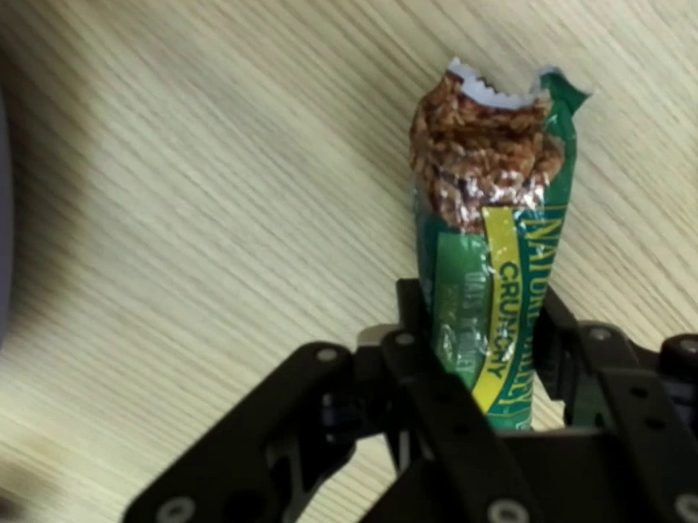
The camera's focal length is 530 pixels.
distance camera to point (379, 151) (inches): 6.8
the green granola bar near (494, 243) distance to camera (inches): 5.1
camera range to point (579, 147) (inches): 6.6
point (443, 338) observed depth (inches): 5.5
